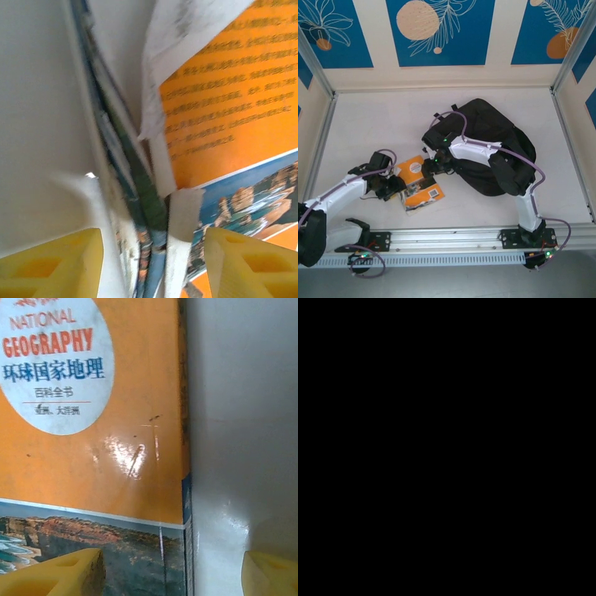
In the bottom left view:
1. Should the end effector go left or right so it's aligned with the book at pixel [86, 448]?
I'd say left.
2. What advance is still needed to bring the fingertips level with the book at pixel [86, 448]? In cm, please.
Looks like 2.0 cm.
